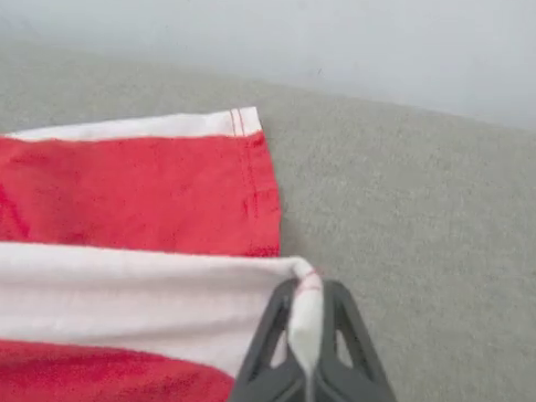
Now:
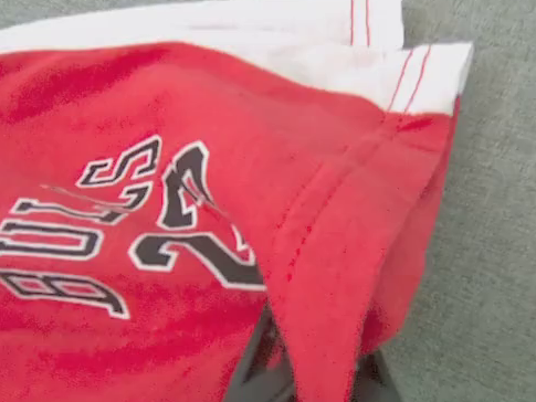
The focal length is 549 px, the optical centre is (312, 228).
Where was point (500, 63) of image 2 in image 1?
[312, 177]
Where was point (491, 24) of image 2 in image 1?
[304, 162]
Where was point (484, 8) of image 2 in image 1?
[300, 154]
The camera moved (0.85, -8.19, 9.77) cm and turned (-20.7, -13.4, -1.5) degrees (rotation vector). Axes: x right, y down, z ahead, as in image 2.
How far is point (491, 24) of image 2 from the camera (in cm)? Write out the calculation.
Same point in image 1: (304, 162)
Lens distortion: small
With the camera's turn undone = (304, 162) rotated by (20.7, 13.4, 1.5) degrees = (448, -63)
Shift in y = -63 - 24 = -87 px
Pixels from centre = -63 - 228 = -291 px
Depth = (focal length * move down - pixels from centre * move ahead) / shift = (549 * (-8.19) - (-291) * 9.77) / (-87) = (-4496.31 - (-2843.07)) / (-87) = -1653.24 / (-87) = 19.0 cm
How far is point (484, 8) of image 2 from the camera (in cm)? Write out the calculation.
Same point in image 1: (300, 154)
Lens distortion: small
With the camera's turn undone = (300, 154) rotated by (20.7, 13.4, 1.5) degrees = (444, -73)
Shift in y = -73 - 8 = -81 px
Pixels from centre = -73 - 228 = -301 px
Depth = (focal length * move down - pixels from centre * move ahead) / shift = (549 * (-8.19) - (-301) * 9.77) / (-81) = (-4496.31 - (-2940.77)) / (-81) = -1555.54 / (-81) = 19.2 cm
